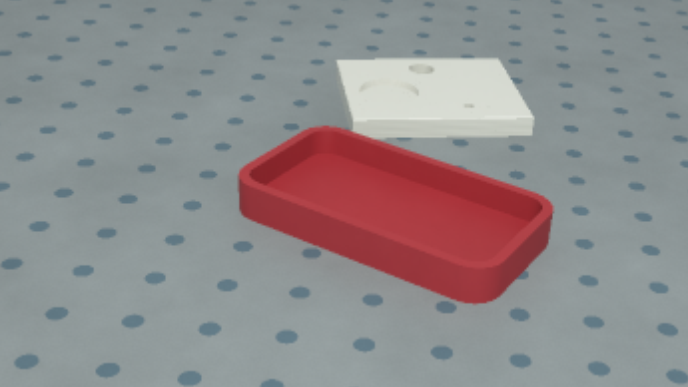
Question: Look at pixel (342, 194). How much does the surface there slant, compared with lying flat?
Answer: roughly 0 degrees

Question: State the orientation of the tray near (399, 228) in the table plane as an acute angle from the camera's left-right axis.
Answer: roughly 34 degrees

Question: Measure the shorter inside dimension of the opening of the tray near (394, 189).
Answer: roughly 5.7 centimeters

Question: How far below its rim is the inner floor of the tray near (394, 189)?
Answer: roughly 1.1 centimeters

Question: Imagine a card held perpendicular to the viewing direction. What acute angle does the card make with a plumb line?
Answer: roughly 30 degrees

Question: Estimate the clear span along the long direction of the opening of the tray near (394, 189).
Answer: roughly 11.0 centimeters

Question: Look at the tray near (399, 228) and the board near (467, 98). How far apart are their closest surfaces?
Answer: roughly 2.2 centimeters

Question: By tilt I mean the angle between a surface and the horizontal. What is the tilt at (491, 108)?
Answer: roughly 2 degrees

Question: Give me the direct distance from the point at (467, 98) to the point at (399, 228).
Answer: roughly 12.0 centimeters

